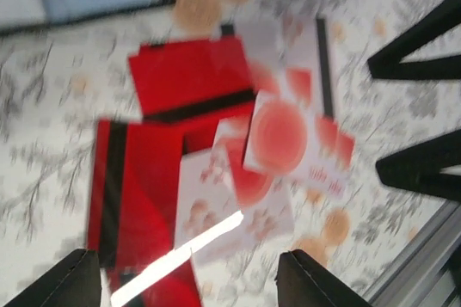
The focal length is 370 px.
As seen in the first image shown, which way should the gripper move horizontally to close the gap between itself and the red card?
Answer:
left
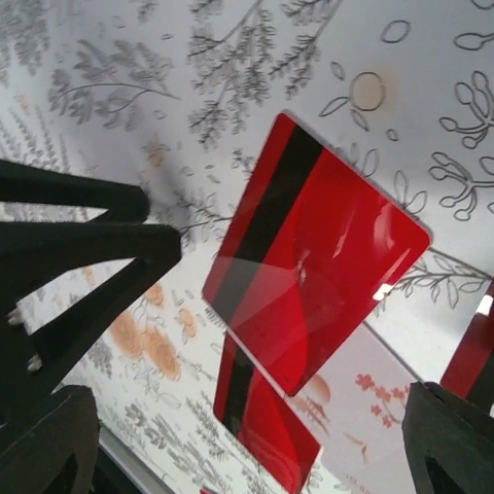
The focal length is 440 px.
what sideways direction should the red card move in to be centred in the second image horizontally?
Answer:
left
